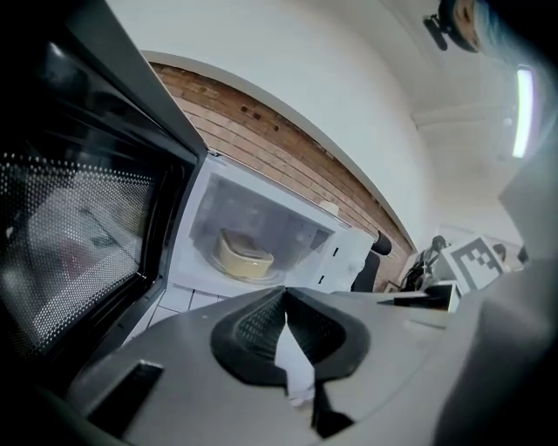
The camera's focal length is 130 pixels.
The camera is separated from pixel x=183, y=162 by 11.5cm.
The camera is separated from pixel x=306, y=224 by 40.0cm.
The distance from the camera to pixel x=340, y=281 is 29.2cm.
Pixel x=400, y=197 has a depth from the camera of 96.7cm.
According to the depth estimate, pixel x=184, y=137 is 9.2cm from the camera.
